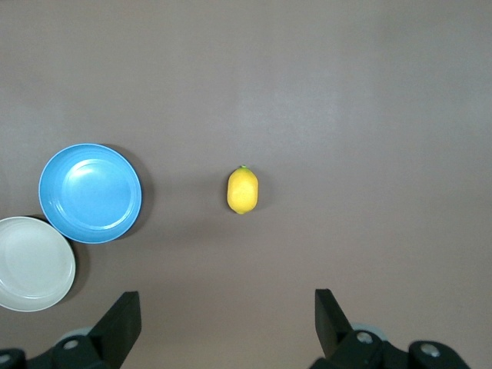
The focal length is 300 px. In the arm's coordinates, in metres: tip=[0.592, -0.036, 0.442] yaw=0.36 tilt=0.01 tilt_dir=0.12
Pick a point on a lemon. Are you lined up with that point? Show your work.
Lemon: pixel (243, 181)
Spot straight below the gripper: (238, 193)
Offset right in the picture ≈ 0.008 m
Offset up in the picture ≈ 0.022 m
Picture right, in the arm's axes = (cos(yaw), sin(yaw)) = (cos(0.36), sin(0.36)) = (0.936, 0.352)
Picture up, in the arm's axes = (-sin(yaw), cos(yaw)) = (-0.352, 0.936)
Move = offset right × picture right + offset up × picture up = 0.008 × (0.936, 0.352) + 0.022 × (-0.352, 0.936) = (0.000, 0.023) m
Target = tip + move = (0.592, -0.036) + (0.000, 0.023) = (0.592, -0.013) m
Distance to move = √(0.000² + 0.023²) = 0.023 m
Lined up (within 0.02 m)? 0.023 ≥ 0.02, so no
